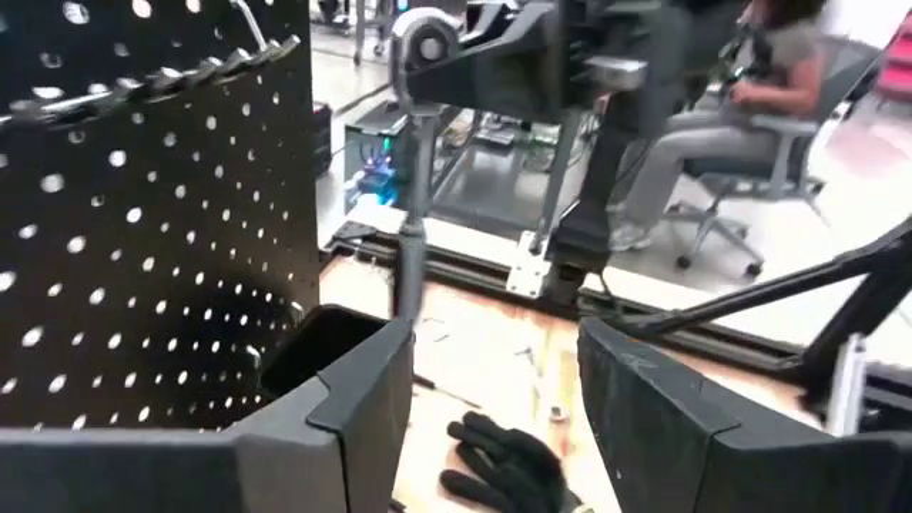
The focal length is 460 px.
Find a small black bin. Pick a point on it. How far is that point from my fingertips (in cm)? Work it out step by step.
Where the fingertips would meet: at (501, 341), depth: about 11.0 cm
Small black bin: at (321, 342), depth: about 34.5 cm
Forward = object depth - fingertip depth = 34.5 - 11.0 = 23.5 cm
Right of the fingertips: about -11.3 cm
Down from the fingertips: about 4.3 cm
Total distance = sqrt(forward^2 + right^2 + down^2) = sqrt(23.5^2 + (-11.3)^2 + 4.3^2) = 26.4 cm
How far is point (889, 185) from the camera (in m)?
3.632
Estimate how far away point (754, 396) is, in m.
0.627
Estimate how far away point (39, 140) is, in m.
0.146
